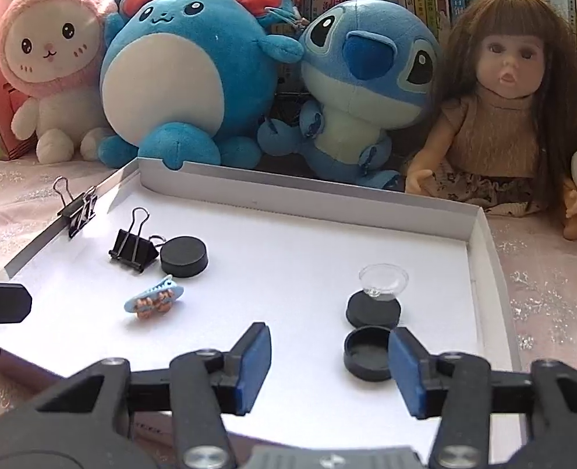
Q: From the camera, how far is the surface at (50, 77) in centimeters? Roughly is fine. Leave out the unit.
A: 44
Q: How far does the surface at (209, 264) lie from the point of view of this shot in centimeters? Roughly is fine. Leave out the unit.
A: 30
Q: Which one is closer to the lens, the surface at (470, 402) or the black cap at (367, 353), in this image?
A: surface at (470, 402)
